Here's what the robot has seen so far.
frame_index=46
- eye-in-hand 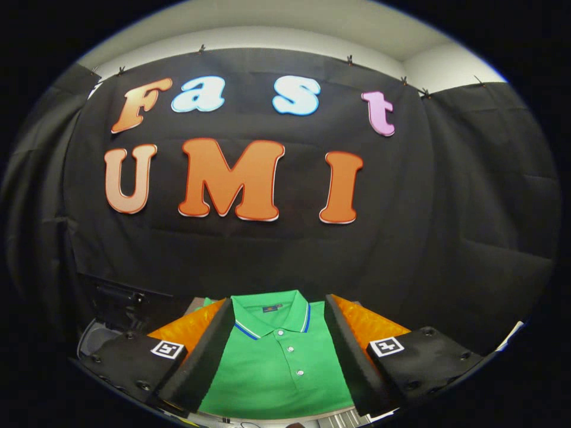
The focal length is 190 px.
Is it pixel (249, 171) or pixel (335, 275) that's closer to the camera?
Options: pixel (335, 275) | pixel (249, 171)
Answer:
pixel (249, 171)
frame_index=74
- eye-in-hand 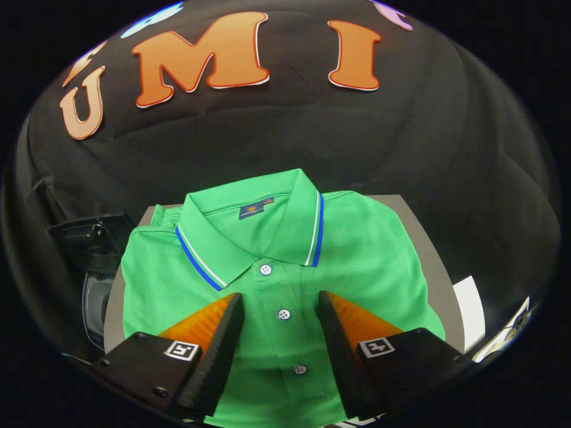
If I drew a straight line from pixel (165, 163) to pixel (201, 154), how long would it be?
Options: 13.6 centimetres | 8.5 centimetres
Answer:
13.6 centimetres
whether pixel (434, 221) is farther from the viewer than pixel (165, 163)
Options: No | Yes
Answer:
Yes
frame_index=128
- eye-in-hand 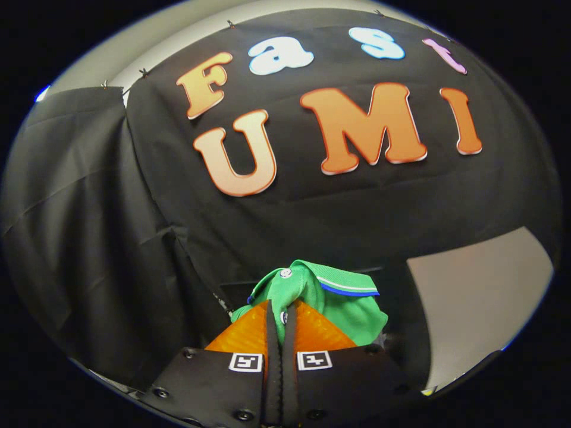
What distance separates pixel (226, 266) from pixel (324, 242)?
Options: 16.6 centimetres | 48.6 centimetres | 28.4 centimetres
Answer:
48.6 centimetres
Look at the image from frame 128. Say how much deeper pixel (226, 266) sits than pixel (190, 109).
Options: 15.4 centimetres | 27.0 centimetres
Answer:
27.0 centimetres
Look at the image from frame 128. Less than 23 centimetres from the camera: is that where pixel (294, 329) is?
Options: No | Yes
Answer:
Yes
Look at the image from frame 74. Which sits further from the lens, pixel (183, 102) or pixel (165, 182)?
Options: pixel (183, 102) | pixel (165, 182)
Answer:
pixel (165, 182)
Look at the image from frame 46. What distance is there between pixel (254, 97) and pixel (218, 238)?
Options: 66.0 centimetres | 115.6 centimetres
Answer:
66.0 centimetres
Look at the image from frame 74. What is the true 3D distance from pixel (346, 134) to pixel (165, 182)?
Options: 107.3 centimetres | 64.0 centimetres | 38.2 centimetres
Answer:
64.0 centimetres
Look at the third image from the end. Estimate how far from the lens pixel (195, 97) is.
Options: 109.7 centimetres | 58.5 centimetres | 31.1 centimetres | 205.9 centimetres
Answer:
58.5 centimetres
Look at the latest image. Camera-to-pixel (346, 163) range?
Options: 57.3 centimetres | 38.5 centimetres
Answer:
57.3 centimetres
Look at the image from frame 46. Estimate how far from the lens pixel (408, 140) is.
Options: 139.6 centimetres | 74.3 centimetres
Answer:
74.3 centimetres
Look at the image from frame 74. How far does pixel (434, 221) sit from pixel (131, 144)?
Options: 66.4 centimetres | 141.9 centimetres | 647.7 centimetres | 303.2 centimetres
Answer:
141.9 centimetres
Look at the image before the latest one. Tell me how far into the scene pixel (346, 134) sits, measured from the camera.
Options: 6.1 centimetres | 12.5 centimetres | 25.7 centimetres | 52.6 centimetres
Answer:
52.6 centimetres
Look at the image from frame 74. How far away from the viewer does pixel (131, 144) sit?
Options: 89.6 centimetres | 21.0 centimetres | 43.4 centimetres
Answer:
43.4 centimetres
